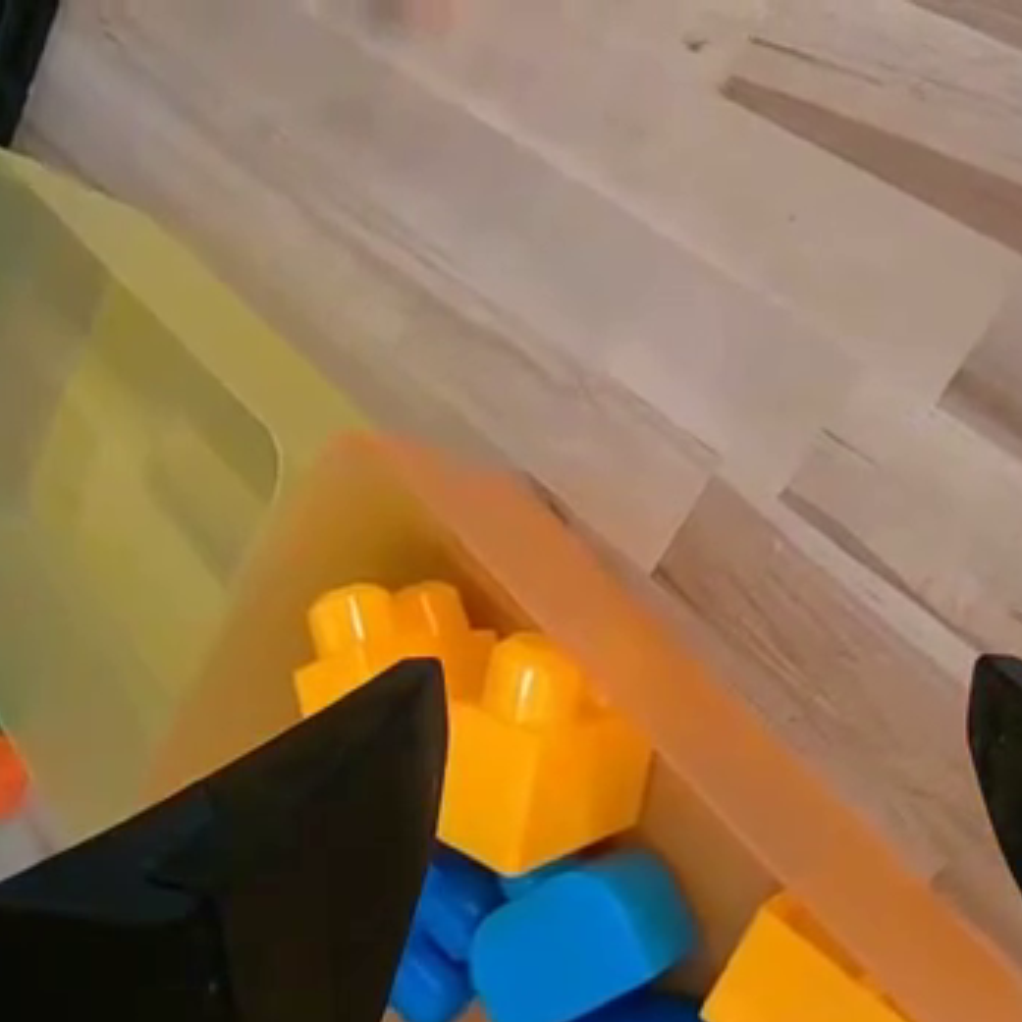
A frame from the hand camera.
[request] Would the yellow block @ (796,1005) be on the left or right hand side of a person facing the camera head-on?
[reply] left
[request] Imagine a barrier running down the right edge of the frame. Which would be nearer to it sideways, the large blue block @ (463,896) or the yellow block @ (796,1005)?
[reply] the yellow block
